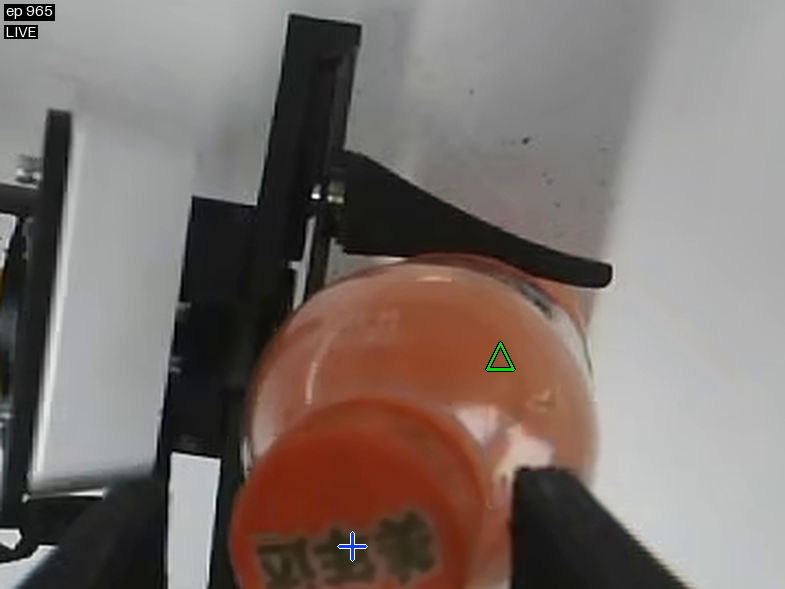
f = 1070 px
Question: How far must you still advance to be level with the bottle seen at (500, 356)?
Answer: Around 3.8 cm.

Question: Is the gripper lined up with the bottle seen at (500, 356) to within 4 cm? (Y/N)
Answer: Y.

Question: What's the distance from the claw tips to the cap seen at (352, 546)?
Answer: Around 0.3 cm.

